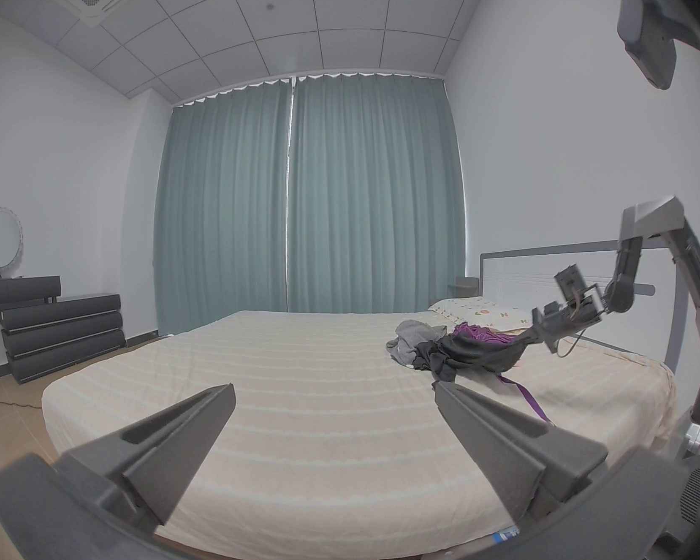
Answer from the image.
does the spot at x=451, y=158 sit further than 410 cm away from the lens No
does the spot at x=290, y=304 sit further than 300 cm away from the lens No
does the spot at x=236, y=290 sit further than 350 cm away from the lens No
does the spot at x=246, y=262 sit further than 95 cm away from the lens Yes
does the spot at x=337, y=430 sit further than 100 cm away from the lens No
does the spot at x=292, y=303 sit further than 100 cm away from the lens Yes
